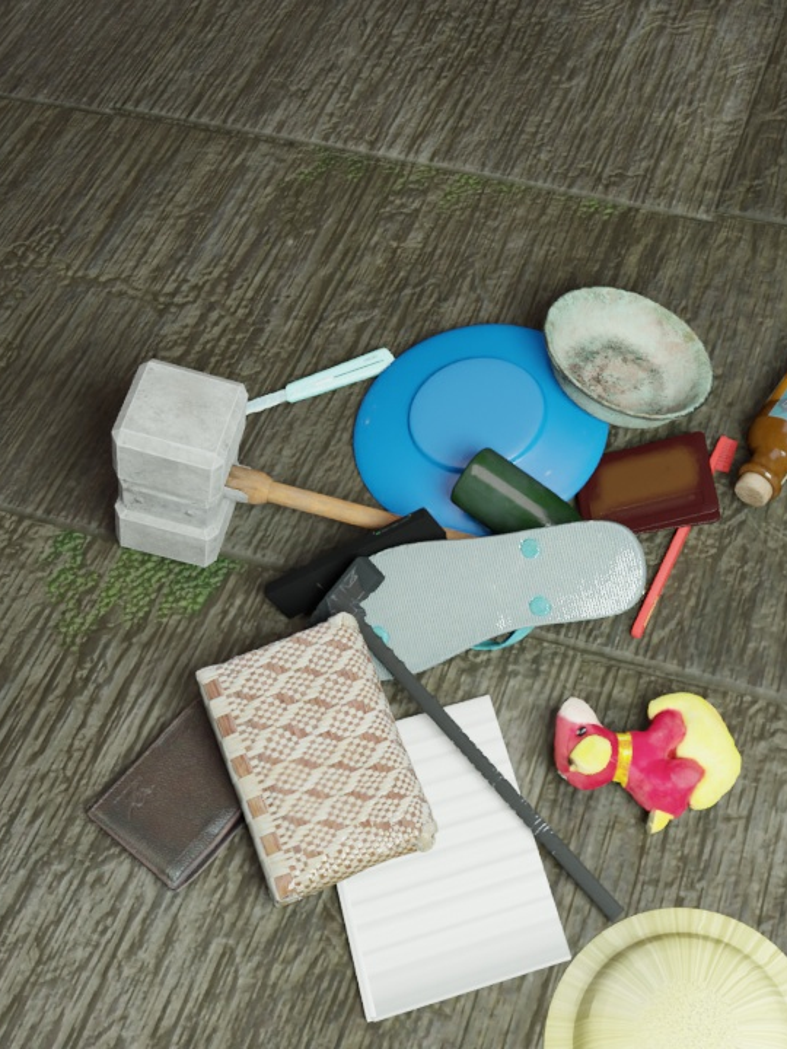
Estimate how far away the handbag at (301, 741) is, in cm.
96.2
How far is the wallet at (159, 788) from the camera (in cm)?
98.4
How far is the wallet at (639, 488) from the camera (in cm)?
112.0
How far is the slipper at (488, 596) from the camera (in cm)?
102.5
